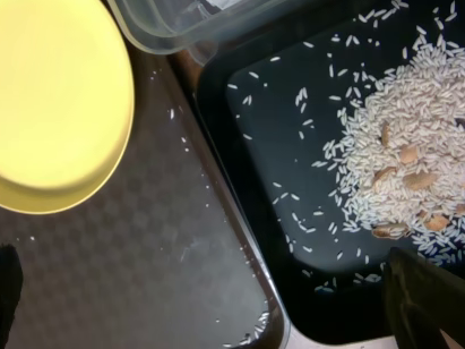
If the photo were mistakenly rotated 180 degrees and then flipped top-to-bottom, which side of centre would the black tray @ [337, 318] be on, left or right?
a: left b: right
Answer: a: left
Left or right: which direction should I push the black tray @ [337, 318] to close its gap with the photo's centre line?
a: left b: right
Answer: a: left
